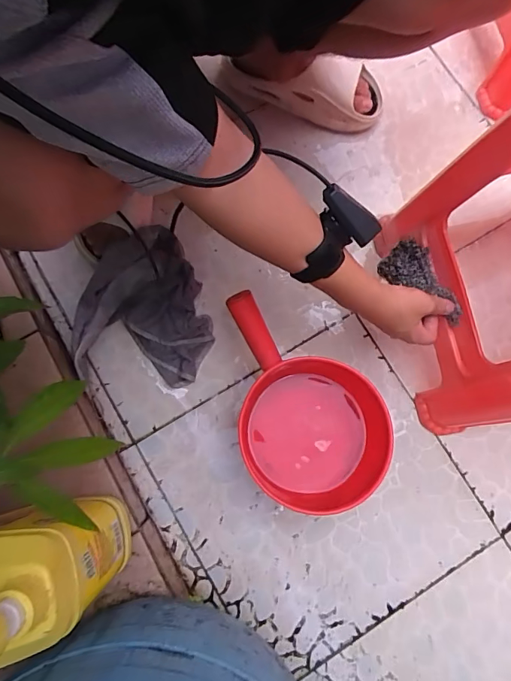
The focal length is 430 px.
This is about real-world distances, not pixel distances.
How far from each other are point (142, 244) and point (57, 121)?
0.439 m

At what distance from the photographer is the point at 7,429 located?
38.3 cm

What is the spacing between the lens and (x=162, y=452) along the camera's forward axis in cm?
63.8

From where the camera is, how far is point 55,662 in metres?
0.367

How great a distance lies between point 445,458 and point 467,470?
34 millimetres

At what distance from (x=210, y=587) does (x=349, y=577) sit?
20.0cm

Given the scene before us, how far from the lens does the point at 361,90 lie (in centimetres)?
71.2

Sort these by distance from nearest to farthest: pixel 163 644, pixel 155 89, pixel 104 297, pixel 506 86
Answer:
pixel 155 89, pixel 163 644, pixel 104 297, pixel 506 86

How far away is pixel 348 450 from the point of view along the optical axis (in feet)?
2.283

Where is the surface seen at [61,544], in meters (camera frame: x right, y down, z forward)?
(-0.160, 0.168, 0.352)

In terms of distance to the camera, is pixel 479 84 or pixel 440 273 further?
pixel 479 84

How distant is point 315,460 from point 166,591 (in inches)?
11.18

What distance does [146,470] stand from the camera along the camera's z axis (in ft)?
2.064

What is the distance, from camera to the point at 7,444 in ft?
1.239

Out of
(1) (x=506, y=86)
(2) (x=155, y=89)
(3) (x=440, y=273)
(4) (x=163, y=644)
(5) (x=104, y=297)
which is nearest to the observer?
(2) (x=155, y=89)

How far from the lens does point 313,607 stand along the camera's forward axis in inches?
23.77

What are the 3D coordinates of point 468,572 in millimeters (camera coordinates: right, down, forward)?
(308, 336, 618)

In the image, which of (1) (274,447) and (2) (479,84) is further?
(2) (479,84)

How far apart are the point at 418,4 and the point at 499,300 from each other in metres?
0.466

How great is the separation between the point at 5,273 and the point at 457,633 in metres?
0.807

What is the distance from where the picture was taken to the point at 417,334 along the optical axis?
1.754 ft

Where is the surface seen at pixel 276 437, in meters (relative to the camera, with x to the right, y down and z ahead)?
(0.033, 0.154, 0.681)

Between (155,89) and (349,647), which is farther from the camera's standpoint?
(349,647)
